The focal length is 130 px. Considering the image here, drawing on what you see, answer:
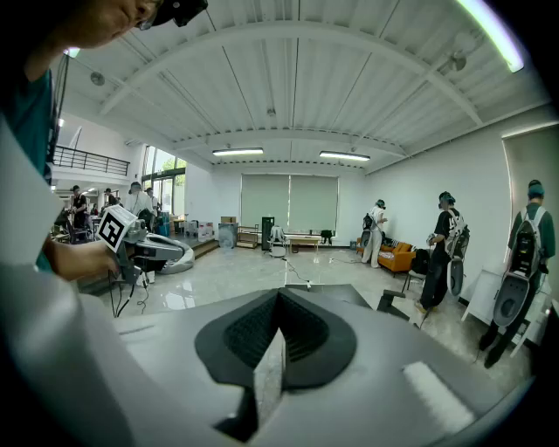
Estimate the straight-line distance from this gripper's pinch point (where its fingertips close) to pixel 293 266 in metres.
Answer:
3.228

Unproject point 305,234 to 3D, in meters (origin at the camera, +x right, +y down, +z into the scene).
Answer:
(1.040, 0.441, 5.031)

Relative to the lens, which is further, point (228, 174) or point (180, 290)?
point (228, 174)

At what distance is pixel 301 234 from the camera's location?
5032 millimetres

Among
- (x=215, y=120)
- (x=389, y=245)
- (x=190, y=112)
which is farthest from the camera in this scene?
(x=389, y=245)

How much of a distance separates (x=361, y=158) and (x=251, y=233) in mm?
4146

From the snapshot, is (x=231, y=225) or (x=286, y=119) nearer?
(x=286, y=119)

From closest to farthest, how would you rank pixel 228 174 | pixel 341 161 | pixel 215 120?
pixel 215 120, pixel 341 161, pixel 228 174

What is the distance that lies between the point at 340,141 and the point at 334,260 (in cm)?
307.7

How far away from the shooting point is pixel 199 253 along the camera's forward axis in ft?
11.053

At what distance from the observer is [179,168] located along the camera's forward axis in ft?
16.883

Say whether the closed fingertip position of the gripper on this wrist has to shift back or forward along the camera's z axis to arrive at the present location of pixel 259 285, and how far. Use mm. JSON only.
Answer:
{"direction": "forward", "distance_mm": 2161}

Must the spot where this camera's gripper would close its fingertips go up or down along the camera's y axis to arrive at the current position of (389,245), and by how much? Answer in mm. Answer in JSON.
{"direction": "down", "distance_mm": 593}

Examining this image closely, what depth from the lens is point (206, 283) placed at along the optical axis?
2.141 metres

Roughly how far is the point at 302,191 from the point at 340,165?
5.902ft

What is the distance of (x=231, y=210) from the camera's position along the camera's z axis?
4.972 m

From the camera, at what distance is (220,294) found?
1865mm

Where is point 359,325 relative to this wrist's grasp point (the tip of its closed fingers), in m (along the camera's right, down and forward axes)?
(0.062, 0.016, -0.039)

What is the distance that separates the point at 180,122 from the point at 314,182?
447.4 cm

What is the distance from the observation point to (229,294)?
190.5 cm

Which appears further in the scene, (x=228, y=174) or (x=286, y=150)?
(x=228, y=174)

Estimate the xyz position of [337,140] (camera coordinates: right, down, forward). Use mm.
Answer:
(1276, -1795, 2430)

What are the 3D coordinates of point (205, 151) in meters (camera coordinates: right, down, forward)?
(-2.265, -2.234, 3.503)

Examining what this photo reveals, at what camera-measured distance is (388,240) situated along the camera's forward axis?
3235 mm

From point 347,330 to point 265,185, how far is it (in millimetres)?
5102

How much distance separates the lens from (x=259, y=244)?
16.103ft

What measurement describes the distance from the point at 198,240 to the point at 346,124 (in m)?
5.288
